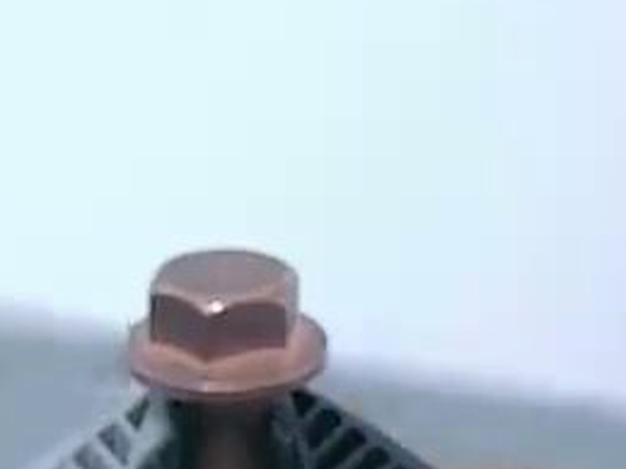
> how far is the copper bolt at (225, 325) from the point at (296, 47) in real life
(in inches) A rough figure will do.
12
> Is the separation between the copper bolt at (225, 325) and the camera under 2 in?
No
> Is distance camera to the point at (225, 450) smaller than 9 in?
Yes
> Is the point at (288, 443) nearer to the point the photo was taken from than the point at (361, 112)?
Yes
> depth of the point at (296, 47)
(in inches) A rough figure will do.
16
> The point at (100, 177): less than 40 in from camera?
Yes
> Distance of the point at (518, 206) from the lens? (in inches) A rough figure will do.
18
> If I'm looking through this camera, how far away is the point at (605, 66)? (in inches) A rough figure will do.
16
